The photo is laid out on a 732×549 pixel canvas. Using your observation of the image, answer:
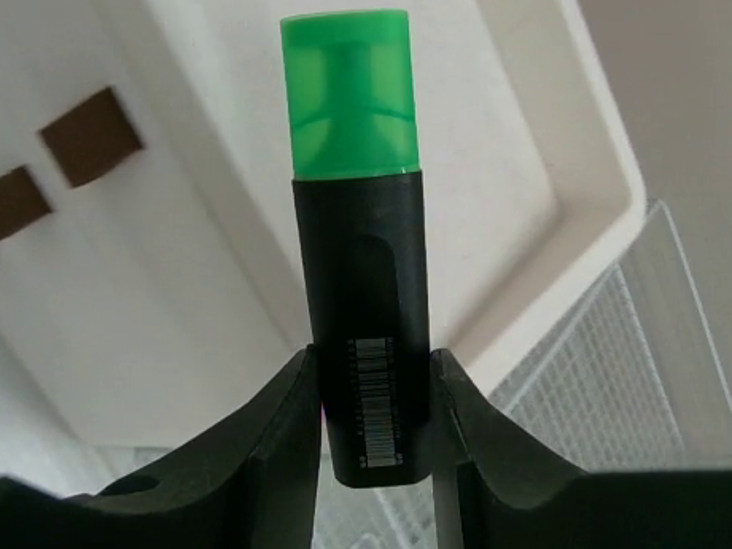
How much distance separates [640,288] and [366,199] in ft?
1.332

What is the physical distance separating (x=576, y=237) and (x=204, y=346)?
0.575 feet

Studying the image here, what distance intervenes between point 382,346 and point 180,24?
0.100m

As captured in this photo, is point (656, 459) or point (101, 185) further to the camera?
point (656, 459)

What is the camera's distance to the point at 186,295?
0.710 feet

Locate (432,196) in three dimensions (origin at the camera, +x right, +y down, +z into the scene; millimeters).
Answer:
(26, -30, 245)

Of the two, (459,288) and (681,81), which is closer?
(459,288)

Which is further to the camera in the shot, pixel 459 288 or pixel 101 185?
pixel 459 288

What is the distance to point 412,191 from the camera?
127 millimetres

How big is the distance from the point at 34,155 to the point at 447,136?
6.18 inches

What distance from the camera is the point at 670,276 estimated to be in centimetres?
45.3

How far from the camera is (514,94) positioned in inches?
11.92

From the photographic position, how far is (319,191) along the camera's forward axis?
0.124 metres

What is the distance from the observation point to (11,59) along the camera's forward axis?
0.212 m

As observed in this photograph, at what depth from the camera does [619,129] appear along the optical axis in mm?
294

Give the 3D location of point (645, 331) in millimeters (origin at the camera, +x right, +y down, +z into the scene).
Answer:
(219, 45, 480)

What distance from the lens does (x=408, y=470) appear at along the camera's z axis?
0.140m
